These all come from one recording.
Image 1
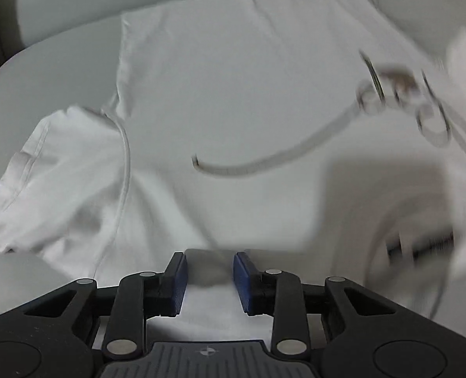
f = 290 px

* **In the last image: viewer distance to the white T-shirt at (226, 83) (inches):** 10.3
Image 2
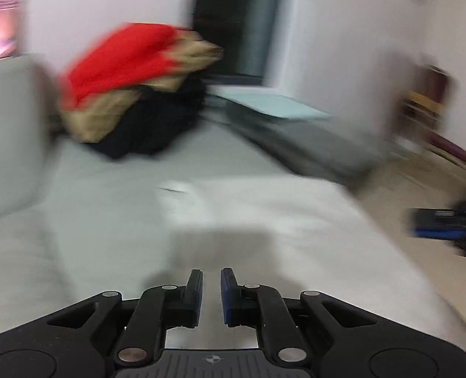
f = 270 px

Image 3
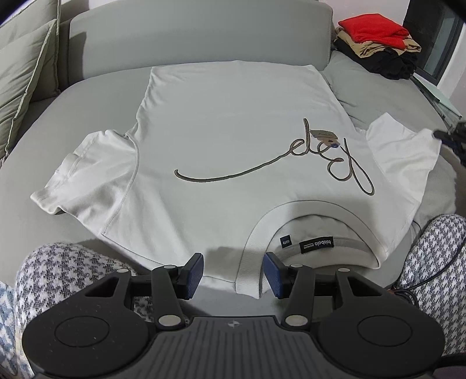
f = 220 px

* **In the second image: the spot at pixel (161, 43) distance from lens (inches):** 13.2
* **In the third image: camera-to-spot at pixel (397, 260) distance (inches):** 8.1
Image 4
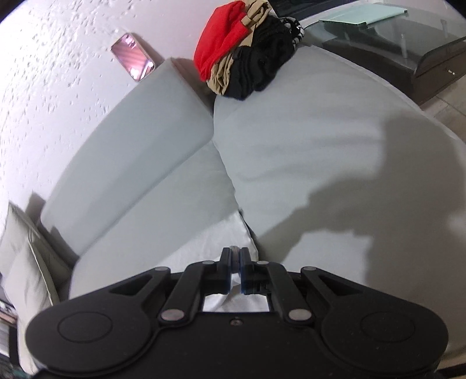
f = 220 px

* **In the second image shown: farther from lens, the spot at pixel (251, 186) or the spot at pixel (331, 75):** spot at pixel (331, 75)
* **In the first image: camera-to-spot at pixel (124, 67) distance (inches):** 12.3
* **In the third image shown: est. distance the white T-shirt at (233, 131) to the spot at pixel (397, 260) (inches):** 11.3
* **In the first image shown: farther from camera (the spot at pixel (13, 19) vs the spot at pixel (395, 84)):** spot at pixel (13, 19)
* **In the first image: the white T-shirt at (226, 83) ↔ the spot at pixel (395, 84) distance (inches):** 6.6
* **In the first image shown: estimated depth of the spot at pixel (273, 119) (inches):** 8.8
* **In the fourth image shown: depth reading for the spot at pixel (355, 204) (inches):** 5.8
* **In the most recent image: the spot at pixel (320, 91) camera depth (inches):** 7.7
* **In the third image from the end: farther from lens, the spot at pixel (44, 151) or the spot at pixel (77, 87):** spot at pixel (44, 151)
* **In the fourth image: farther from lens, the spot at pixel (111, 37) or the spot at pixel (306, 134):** spot at pixel (111, 37)
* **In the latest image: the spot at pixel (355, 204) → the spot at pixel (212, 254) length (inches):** 7.2
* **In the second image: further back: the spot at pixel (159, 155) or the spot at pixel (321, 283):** spot at pixel (159, 155)
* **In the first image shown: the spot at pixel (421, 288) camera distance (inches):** 5.0
